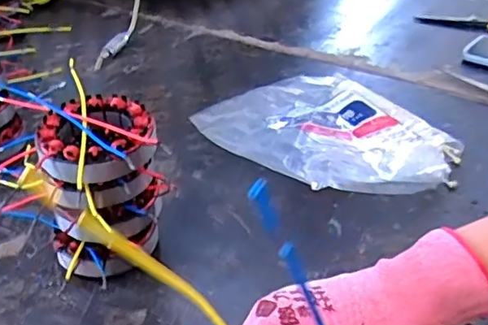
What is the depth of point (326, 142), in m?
0.558
